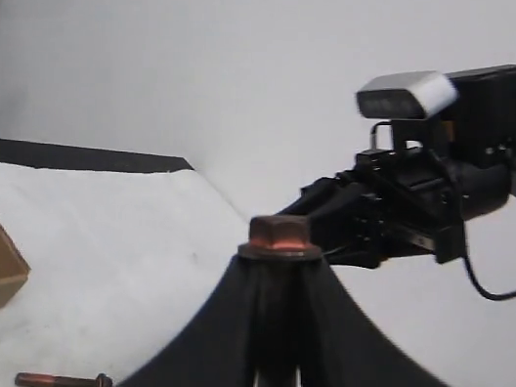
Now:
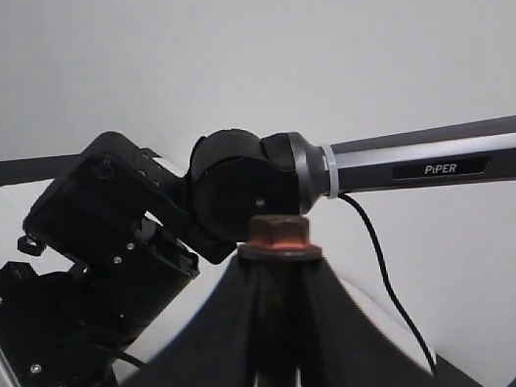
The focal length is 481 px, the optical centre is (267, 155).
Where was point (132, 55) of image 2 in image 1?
[190, 66]
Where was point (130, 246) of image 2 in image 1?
moved
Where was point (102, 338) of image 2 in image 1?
moved
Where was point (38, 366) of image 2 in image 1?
moved
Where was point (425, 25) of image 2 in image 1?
hidden
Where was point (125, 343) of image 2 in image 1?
moved
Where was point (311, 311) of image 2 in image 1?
on the gripper
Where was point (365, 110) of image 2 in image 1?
hidden
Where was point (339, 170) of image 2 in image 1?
moved
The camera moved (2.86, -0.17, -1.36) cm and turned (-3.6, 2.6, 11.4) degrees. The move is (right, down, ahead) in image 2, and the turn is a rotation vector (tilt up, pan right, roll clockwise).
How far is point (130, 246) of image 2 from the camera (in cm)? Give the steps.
Match in image 1: it moved, so can't triangulate
Estimated depth ≈ 29.0 cm
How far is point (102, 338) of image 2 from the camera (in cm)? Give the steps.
Match in image 1: it moved, so can't triangulate
Estimated depth ≈ 29.7 cm
